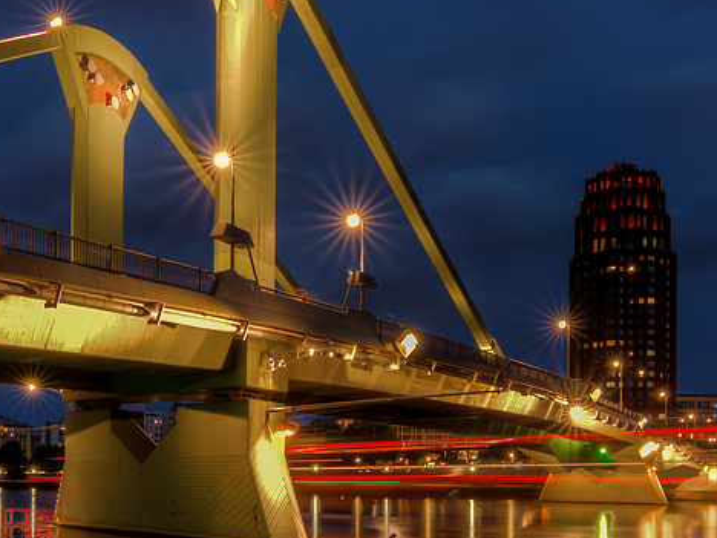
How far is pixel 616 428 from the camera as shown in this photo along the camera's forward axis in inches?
2529

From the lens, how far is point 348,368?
125 feet

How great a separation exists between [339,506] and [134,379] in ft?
113

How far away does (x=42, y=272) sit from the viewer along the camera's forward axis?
24386mm

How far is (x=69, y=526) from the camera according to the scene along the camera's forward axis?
41240mm

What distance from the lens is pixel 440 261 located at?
163 feet

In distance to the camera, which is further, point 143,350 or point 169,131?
point 169,131

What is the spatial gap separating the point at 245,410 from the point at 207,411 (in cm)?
202

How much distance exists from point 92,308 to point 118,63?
22.6 metres

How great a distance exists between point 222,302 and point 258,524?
26.1 feet

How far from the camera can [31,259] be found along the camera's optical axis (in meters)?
24.2

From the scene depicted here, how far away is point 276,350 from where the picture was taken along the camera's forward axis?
32.4m

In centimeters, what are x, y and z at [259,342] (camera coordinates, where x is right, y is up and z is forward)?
(-341, -259, 3182)

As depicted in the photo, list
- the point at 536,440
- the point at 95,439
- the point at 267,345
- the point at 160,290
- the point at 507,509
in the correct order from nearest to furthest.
1. the point at 160,290
2. the point at 267,345
3. the point at 95,439
4. the point at 507,509
5. the point at 536,440

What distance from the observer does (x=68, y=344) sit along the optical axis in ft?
89.1

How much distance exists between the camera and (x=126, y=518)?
124 feet

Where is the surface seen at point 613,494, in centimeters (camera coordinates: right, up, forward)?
(1998, -1763, 7000)

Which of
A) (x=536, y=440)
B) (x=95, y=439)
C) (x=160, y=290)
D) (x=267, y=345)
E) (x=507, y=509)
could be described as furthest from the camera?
(x=536, y=440)

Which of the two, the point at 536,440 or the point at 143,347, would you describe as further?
the point at 536,440

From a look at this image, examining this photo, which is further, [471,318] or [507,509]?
[507,509]

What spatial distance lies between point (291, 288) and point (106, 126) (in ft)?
40.3

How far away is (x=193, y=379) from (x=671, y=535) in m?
22.3

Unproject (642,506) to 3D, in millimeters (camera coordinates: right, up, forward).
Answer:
(21056, -17582, 66081)
